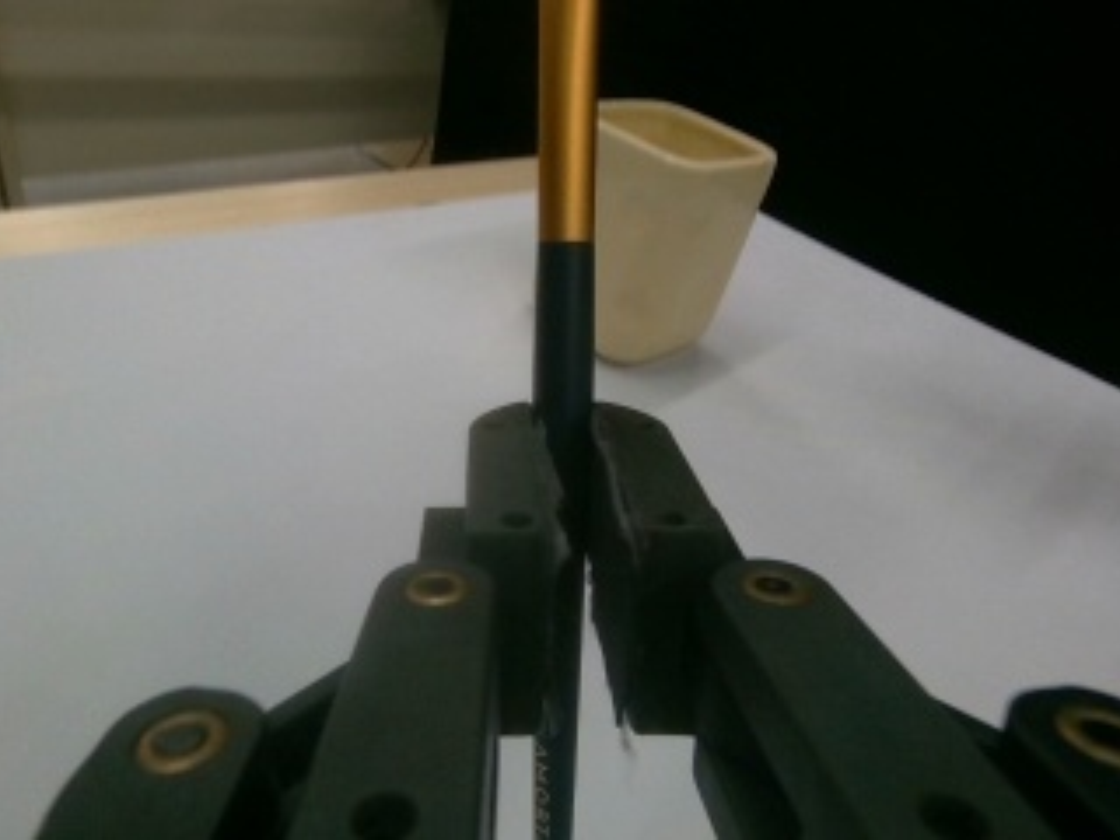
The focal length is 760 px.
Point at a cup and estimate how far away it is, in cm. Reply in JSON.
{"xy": [684, 166], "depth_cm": 32.8}
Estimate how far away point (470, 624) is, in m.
0.062
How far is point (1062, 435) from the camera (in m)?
0.430
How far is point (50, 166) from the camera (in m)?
1.379
